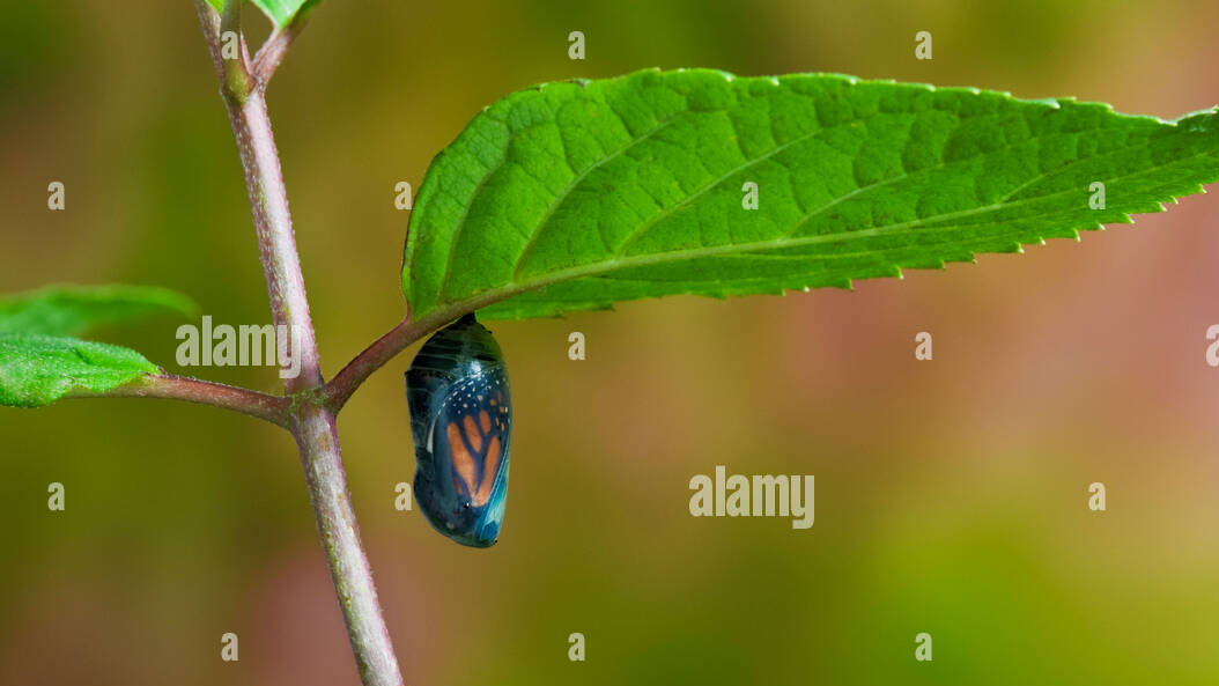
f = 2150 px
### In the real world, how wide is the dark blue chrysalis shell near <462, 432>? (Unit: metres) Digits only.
0.013

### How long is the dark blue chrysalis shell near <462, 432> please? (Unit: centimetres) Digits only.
2.9

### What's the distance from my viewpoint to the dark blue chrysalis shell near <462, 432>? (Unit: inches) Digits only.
11.0

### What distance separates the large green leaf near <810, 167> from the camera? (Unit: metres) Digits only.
0.246

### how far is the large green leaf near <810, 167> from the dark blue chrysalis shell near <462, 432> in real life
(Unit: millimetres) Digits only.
63

